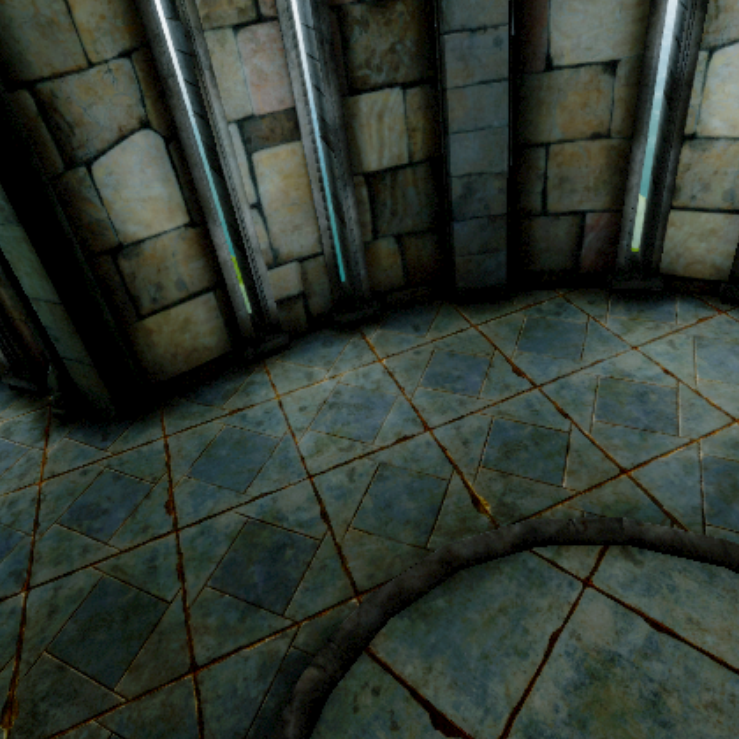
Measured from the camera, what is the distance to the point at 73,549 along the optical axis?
3864mm

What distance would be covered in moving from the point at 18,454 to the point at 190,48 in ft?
11.3

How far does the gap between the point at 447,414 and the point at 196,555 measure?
2.00 m

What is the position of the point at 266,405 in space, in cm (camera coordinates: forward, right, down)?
(470, -85, 27)

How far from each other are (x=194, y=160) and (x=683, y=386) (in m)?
4.00

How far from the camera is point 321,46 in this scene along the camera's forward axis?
3.92m

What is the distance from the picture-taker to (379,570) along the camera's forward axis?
3.48 metres

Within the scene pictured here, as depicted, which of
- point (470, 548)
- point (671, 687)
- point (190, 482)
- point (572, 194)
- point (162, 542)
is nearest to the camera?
point (671, 687)

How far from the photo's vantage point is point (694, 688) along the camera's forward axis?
284 centimetres

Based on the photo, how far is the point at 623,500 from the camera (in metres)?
3.63

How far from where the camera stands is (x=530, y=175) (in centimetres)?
471

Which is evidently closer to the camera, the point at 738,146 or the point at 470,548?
the point at 470,548

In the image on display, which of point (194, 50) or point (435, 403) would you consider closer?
point (194, 50)

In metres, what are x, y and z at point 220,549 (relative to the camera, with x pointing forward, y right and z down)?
(3.72, -0.95, 1.12)

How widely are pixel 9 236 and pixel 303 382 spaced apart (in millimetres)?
2422

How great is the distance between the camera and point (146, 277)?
4265 mm

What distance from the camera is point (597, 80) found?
13.7 feet

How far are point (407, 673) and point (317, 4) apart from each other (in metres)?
4.19

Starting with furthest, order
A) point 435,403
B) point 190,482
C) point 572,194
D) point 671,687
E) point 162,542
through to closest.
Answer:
point 572,194
point 435,403
point 190,482
point 162,542
point 671,687

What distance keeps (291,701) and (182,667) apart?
0.66 m

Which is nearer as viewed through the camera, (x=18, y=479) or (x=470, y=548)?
(x=470, y=548)

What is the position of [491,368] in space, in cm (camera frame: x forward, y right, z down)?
(470, 101, -3)

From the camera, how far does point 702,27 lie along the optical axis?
3.76 m
